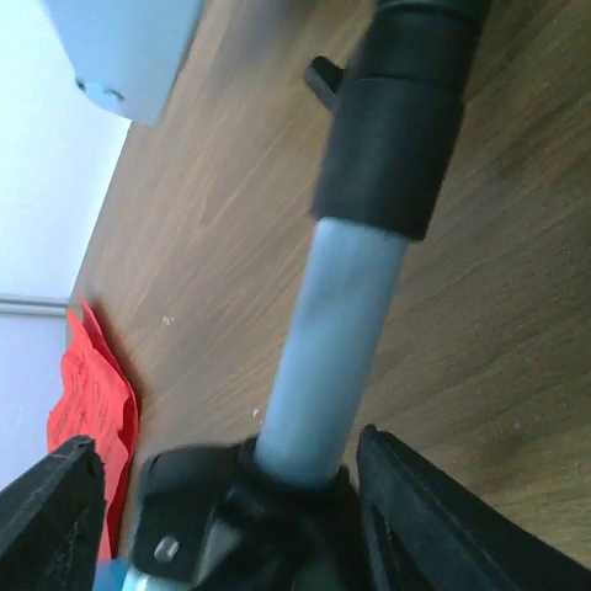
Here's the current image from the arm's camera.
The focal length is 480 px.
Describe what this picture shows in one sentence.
A black gripper is at a grey and black pole above a brown wood-grain surface, with a crumpled red item at the left and a pale object at the upper left.
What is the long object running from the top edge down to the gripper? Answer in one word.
Pole
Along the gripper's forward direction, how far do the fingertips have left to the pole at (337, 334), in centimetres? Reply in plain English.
The pole at (337, 334): 1.7 cm.
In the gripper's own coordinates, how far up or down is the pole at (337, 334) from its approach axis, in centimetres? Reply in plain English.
Just 2.0 cm up.
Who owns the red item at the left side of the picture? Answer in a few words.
Can't tell from the photo.
